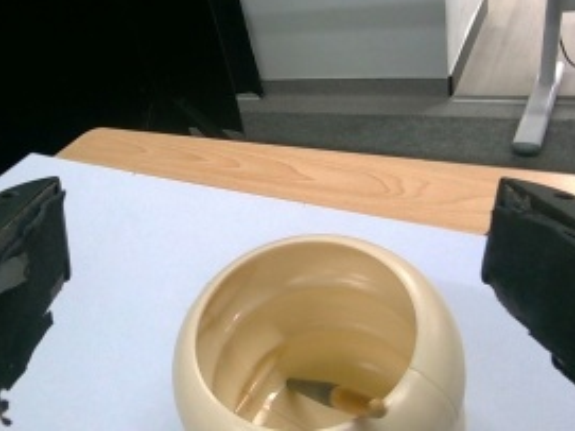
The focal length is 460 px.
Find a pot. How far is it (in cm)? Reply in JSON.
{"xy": [323, 345], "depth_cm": 22.4}
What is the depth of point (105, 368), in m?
0.293
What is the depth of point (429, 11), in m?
1.516
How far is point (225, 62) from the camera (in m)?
1.416
